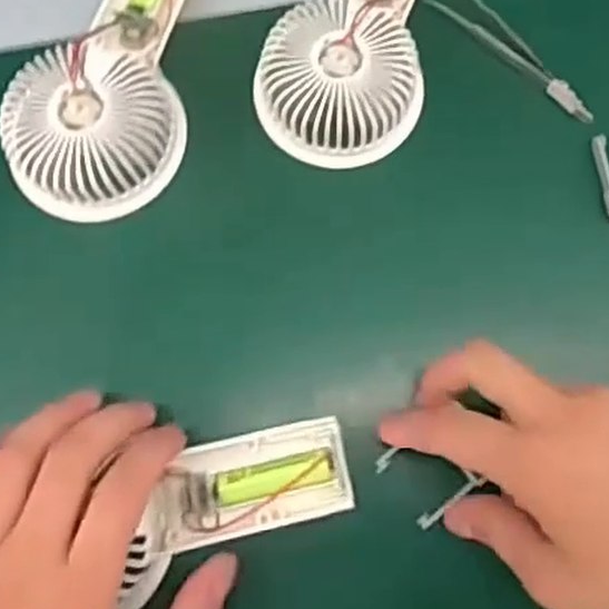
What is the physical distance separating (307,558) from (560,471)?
6.56 inches

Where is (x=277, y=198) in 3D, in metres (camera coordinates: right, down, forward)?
(-0.018, -0.074, 0.559)

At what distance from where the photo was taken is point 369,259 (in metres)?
0.57

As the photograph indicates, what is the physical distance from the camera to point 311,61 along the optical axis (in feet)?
1.30

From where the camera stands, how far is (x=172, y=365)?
1.906 feet

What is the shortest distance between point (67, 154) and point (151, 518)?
0.566ft

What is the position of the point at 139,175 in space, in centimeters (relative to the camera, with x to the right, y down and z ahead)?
(-8.2, -6.7, 41.3)

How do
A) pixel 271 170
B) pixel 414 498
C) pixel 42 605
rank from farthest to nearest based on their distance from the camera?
pixel 271 170 > pixel 414 498 > pixel 42 605

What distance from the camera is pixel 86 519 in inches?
13.67

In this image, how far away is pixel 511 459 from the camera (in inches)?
13.68

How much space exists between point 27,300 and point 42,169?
14.2 centimetres

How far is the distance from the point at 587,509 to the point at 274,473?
133 mm

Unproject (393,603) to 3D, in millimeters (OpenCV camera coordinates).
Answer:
(47, 148, 452)

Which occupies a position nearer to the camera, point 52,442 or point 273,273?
point 52,442

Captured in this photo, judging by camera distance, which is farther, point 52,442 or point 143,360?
point 143,360

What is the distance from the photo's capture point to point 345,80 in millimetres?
397

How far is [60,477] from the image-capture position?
1.149ft

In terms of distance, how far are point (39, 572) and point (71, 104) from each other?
0.20m

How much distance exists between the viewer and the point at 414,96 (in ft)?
1.37

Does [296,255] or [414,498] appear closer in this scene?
[414,498]

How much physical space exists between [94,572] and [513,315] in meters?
0.31

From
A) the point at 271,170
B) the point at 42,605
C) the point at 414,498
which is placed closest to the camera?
the point at 42,605

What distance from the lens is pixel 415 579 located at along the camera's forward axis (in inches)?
17.80
